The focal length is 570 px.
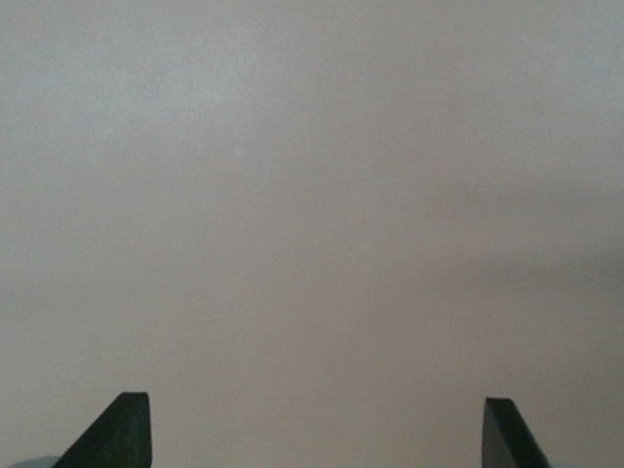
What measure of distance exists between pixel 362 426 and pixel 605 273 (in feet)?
1.06

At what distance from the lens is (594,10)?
0.55m

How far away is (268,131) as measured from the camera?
0.60m

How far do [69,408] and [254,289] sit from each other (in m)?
0.27

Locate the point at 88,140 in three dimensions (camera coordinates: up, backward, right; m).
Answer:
(0.101, -0.622, -0.240)

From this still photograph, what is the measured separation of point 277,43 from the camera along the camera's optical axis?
0.58 metres

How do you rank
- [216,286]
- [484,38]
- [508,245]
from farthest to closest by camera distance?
[216,286] → [508,245] → [484,38]

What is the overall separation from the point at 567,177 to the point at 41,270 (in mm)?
587

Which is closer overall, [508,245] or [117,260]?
[508,245]

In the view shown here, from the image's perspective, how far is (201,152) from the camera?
2.010 feet

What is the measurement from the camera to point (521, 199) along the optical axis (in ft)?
1.93

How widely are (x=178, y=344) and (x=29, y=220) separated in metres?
0.21

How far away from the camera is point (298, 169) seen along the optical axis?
606mm

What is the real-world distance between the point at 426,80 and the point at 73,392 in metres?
0.53

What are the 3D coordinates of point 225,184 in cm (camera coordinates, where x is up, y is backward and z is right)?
(5.4, -61.7, -9.2)

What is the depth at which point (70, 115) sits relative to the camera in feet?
2.03

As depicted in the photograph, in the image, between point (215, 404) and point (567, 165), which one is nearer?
point (567, 165)

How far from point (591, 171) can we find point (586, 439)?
0.31m

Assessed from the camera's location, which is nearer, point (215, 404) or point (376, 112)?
point (376, 112)

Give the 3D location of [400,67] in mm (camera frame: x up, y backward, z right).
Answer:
(173, -577, 92)

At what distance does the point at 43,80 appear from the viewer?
615mm

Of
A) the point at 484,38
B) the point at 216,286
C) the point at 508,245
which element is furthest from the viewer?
the point at 216,286

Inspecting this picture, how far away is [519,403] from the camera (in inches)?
24.81
